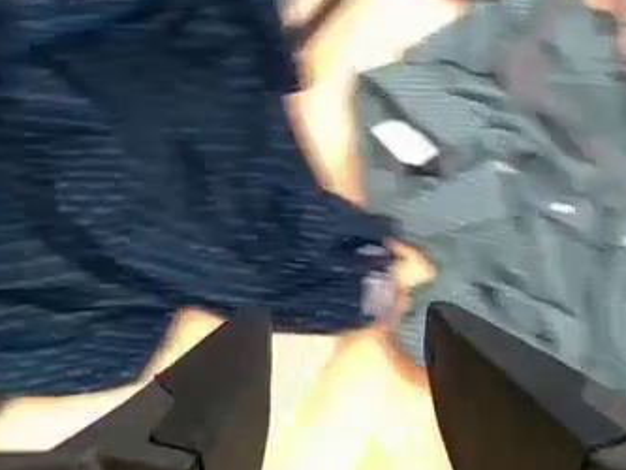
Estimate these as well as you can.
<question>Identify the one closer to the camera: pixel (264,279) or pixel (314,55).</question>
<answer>pixel (264,279)</answer>
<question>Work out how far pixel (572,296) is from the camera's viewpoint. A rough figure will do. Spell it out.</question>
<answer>fifty-six centimetres</answer>
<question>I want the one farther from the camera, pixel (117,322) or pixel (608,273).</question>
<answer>pixel (608,273)</answer>
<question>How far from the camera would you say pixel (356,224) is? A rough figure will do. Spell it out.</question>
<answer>fifty-two centimetres</answer>
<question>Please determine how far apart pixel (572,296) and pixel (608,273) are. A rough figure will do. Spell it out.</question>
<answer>five centimetres</answer>
